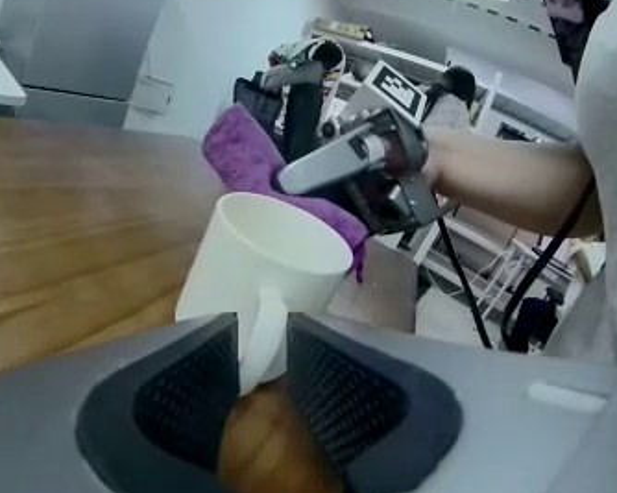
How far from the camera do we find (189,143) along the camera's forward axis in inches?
23.70

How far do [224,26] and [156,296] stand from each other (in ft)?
7.152

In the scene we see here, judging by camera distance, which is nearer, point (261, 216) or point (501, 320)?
point (261, 216)

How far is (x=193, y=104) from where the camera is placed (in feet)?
5.821

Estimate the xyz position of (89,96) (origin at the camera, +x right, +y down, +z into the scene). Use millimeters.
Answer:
(-900, -585, 814)

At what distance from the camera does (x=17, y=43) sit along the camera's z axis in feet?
1.602

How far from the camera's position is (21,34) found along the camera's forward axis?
47.2 cm

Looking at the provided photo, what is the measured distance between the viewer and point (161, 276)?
0.210 metres

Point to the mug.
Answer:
(261, 240)

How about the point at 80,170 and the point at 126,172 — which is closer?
the point at 80,170

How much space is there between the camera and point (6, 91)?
0.259 meters

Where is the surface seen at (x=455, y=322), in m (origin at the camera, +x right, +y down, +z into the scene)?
(1.391, 0.752, 2.638)

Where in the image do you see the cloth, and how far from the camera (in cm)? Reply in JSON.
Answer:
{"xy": [244, 150], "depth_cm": 19.3}

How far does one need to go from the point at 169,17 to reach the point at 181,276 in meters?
1.811

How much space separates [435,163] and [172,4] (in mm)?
1816

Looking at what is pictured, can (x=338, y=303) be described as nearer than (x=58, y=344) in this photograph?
No

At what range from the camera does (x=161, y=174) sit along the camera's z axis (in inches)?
14.27

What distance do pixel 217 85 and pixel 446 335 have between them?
2.818m

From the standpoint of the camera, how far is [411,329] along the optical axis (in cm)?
31.9
